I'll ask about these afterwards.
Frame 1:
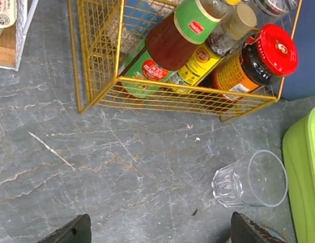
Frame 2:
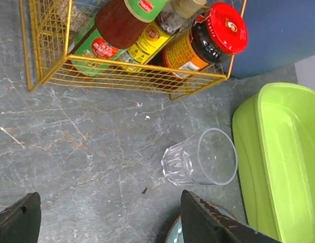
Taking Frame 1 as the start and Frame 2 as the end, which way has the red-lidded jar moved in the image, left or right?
left
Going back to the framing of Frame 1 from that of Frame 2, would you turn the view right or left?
left
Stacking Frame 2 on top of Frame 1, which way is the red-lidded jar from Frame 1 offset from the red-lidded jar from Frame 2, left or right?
right
